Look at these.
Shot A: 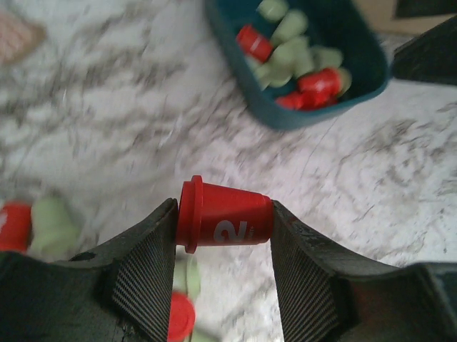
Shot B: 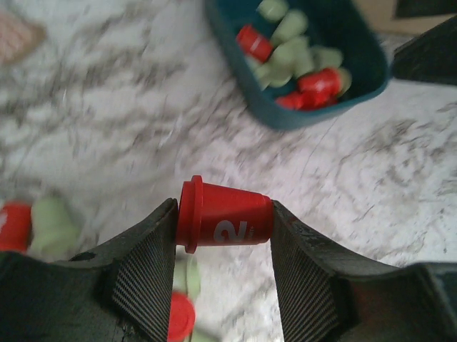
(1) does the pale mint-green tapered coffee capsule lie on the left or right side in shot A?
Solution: left
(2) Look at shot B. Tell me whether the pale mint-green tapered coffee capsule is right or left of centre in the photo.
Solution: left
